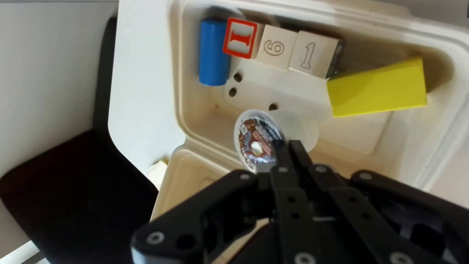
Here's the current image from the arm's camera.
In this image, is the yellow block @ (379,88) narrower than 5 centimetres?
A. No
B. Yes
B
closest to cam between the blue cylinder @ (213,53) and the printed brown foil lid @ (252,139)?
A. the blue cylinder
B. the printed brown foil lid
B
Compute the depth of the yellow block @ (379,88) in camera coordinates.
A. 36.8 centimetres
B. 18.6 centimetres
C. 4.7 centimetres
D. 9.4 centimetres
B
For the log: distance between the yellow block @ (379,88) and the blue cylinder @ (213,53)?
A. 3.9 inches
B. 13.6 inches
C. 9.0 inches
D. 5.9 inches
D
